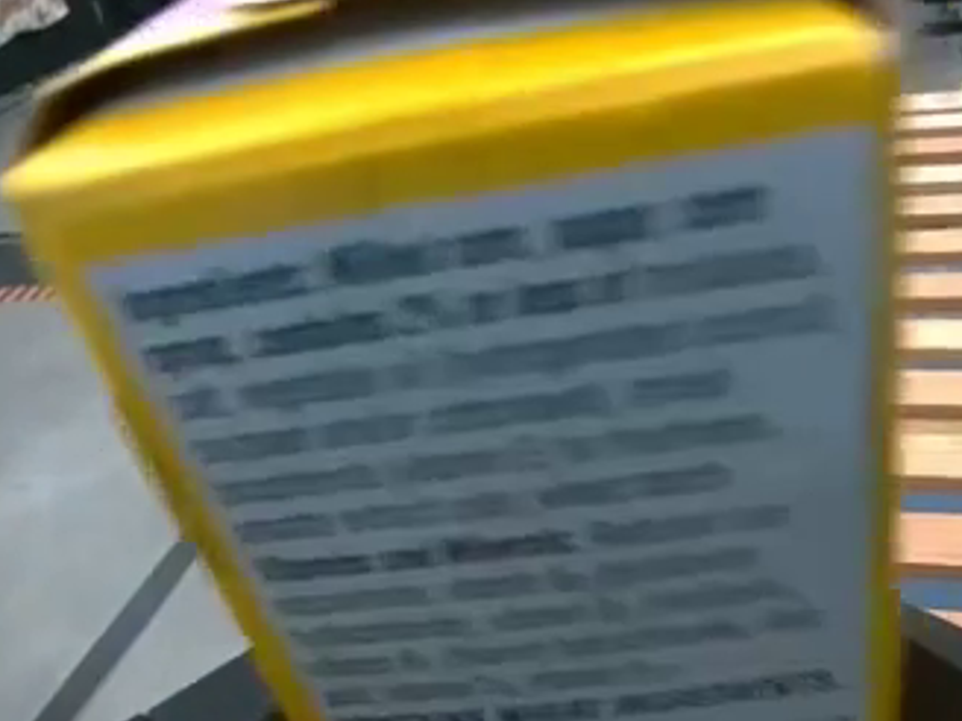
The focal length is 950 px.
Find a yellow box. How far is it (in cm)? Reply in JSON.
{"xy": [450, 197], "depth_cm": 5.1}
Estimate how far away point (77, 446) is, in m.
2.309
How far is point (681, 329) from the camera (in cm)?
5.6
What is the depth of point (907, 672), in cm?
9.2
